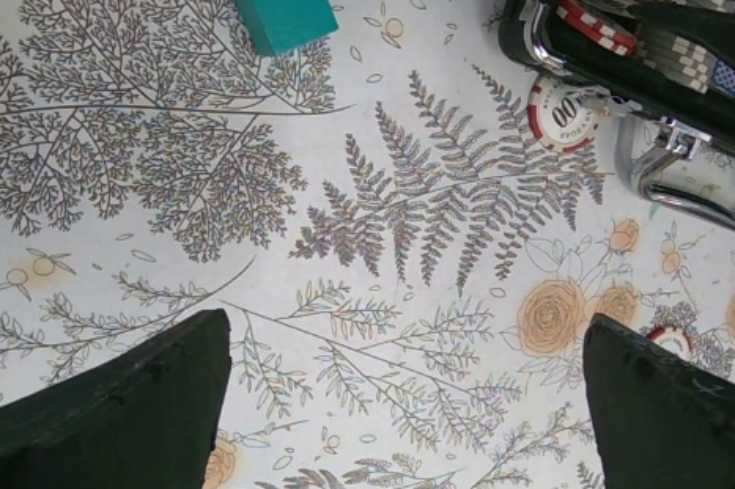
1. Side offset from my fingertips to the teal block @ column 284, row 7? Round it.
left by 0.04 metres
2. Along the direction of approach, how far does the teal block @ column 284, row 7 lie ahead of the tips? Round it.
0.12 metres
